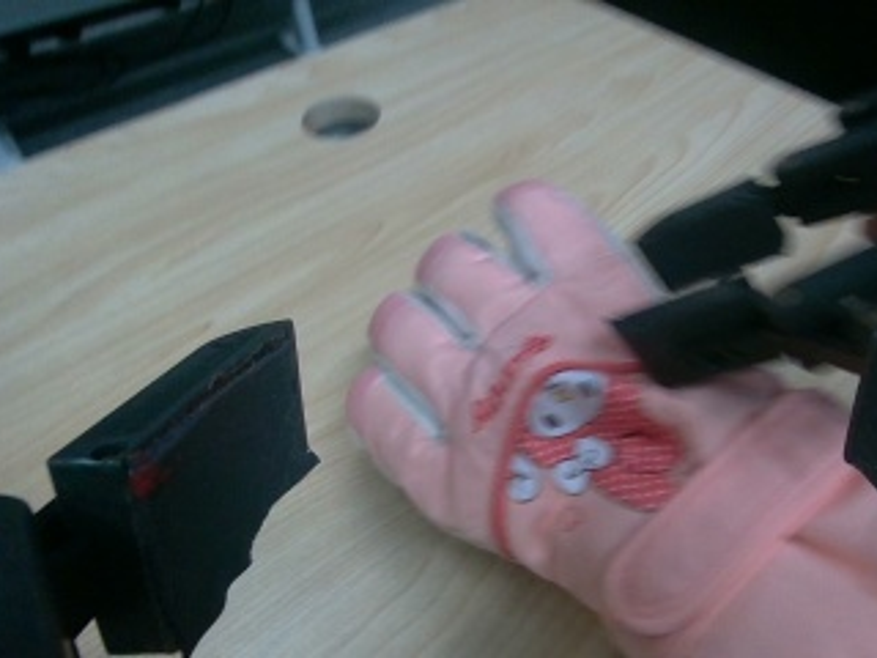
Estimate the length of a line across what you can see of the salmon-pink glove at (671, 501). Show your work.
Real span ≈ 7.3 cm
Endpoints: (590, 605), (769, 377)
Span in pixels = √((769 − 590)² + (605 − 377)²) = 290 px
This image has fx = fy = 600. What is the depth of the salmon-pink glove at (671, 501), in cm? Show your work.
Depth = focal length × real span / span in pixels = 600 × 7.3 / 290 = 15.1 cm
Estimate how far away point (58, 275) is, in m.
0.292
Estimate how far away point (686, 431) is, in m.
0.146
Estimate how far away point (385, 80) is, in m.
0.409
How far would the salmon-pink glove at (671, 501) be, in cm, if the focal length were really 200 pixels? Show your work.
Depth = focal length × real span / span in pixels = 200 × 7.3 / 290 = 5.0 cm
